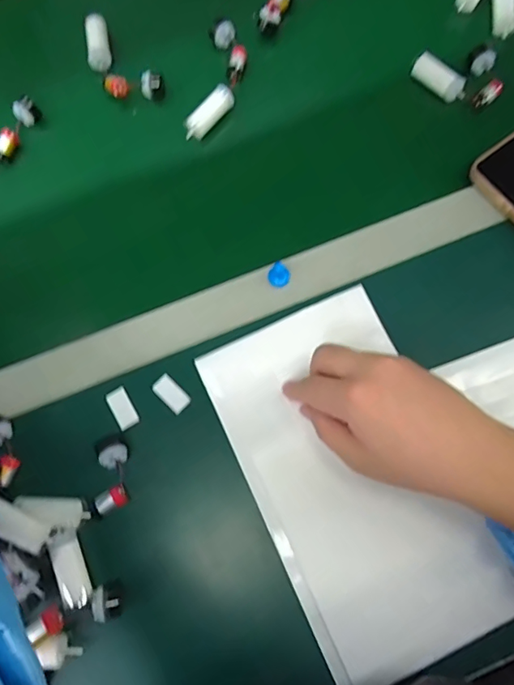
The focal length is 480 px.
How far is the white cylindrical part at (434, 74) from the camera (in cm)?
45.6
